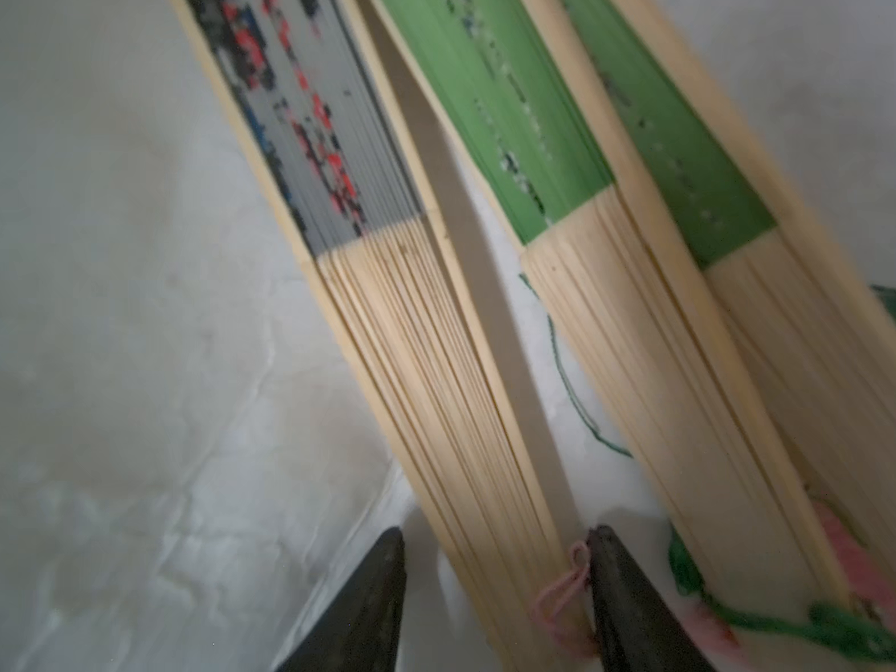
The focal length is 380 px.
For the fingers to line up with the dark-printed fan at column 413, row 354, the hand should shift 0.019 m left.
The forward offset of the dark-printed fan at column 413, row 354 from the gripper's fingertips along the gripper's axis is 0.007 m.
Viewed through the wrist-mounted camera, the dark-printed fan at column 413, row 354 is displaced vertically from the gripper's boresight by 0.047 m up.
